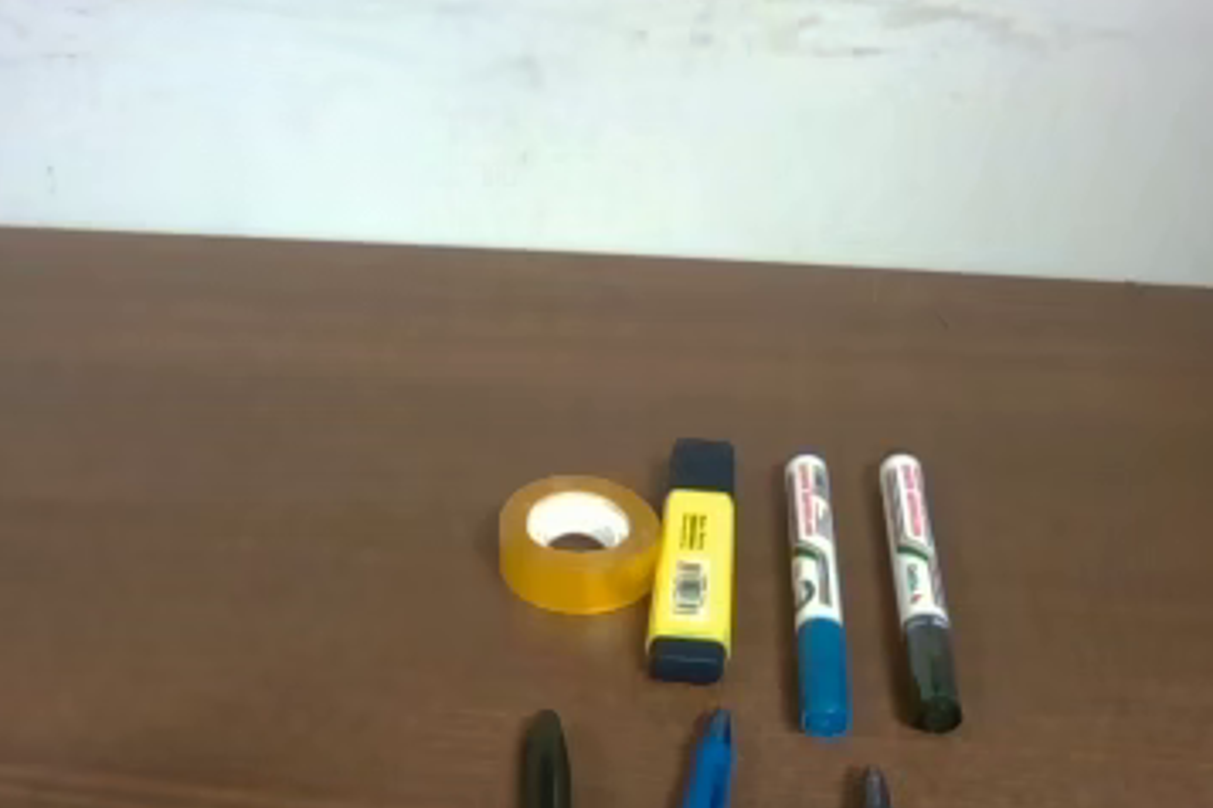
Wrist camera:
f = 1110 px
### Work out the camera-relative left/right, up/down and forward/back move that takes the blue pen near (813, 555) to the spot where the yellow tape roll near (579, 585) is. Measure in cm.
Left: 8.0 centimeters; down: 1.0 centimeters; back: 1.1 centimeters

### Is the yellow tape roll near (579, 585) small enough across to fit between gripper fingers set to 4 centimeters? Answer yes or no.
No

